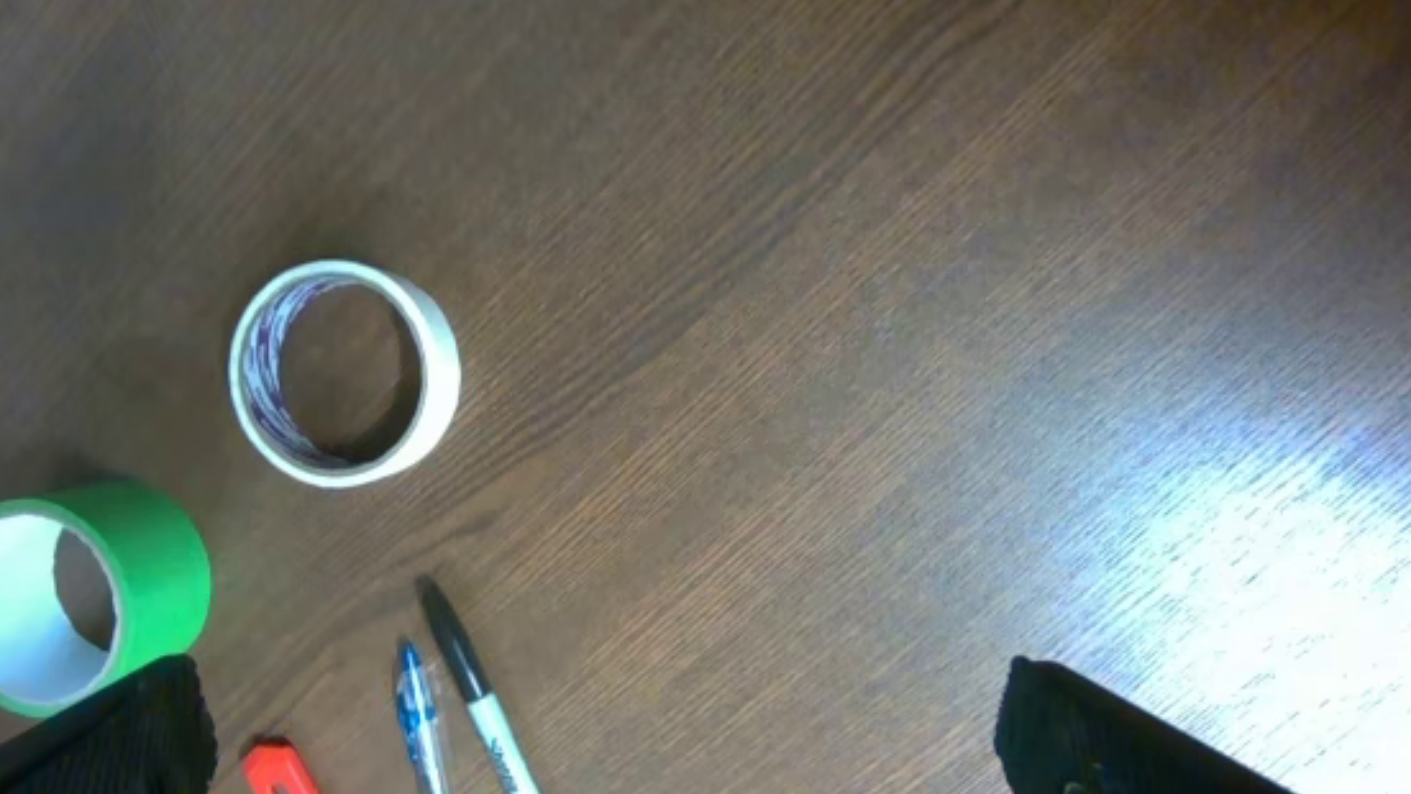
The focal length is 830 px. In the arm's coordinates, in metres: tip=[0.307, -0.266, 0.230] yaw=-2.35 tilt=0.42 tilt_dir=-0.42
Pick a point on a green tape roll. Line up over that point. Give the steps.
Green tape roll: pixel (37, 667)
Spot straight below the gripper: (709, 461)
Error right in the image ≈ -0.285 m
Error up in the image ≈ -0.094 m
Image right, in the arm's axes = (cos(yaw), sin(yaw)) = (cos(-2.35), sin(-2.35)) = (-0.703, -0.711)
Image up, in the arm's axes = (-sin(yaw), cos(yaw)) = (0.711, -0.703)
Move = error right * image right + error up * image up = -0.285 * (-0.703, -0.711) + (-0.094) * (0.711, -0.703) = (0.134, 0.269) m
Target = tip + move = (0.307, -0.266) + (0.134, 0.269) = (0.441, 0.003) m
Length of the move = sqrt(0.134^2 + 0.269^2) = 0.301 m
Already lined up (within 0.02 m)? 0.301 >= 0.02, so no
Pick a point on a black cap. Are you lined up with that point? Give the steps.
Black cap: pixel (451, 639)
Spot straight below the gripper: (709, 461)
Error right in the image ≈ -0.104 m
Error up in the image ≈ -0.076 m
Image right, in the arm's axes = (cos(yaw), sin(yaw)) = (cos(-2.35), sin(-2.35)) = (-0.703, -0.711)
Image up, in the arm's axes = (-sin(yaw), cos(yaw)) = (0.711, -0.703)
Move = error right * image right + error up * image up = -0.104 * (-0.703, -0.711) + (-0.076) * (0.711, -0.703) = (0.019, 0.127) m
Target = tip + move = (0.307, -0.266) + (0.019, 0.127) = (0.326, -0.139) m
Length of the move = sqrt(0.019^2 + 0.127^2) = 0.128 m
Lined up (within 0.02 m)? 0.128 >= 0.02, so no
